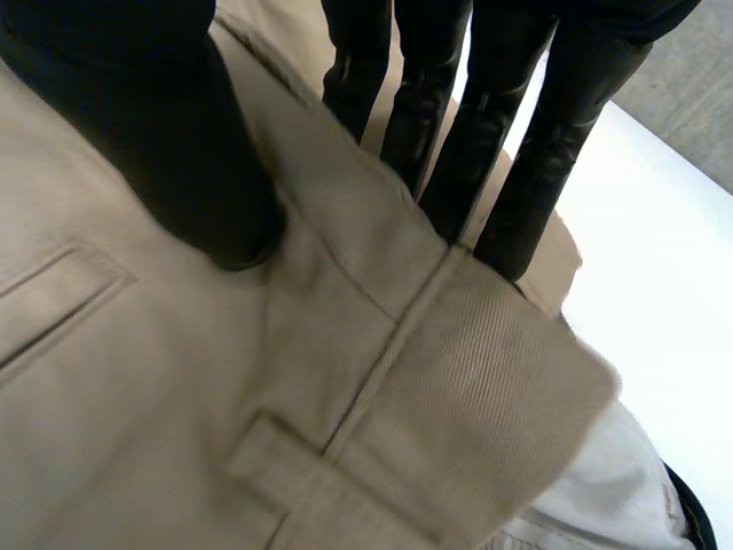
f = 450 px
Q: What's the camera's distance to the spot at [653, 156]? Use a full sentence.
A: Along the camera's viewing axis, the spot at [653, 156] is 44.7 centimeters out.
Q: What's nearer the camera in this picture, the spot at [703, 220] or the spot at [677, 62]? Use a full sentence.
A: Of the spot at [703, 220] and the spot at [677, 62], the shallower in depth is the spot at [703, 220].
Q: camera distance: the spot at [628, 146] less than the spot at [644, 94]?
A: Yes.
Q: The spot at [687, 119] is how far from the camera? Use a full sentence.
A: The spot at [687, 119] is at a depth of 50.5 centimeters.
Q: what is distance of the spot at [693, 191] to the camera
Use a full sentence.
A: Seen from the camera, the spot at [693, 191] lies at a depth of 42.4 centimeters.
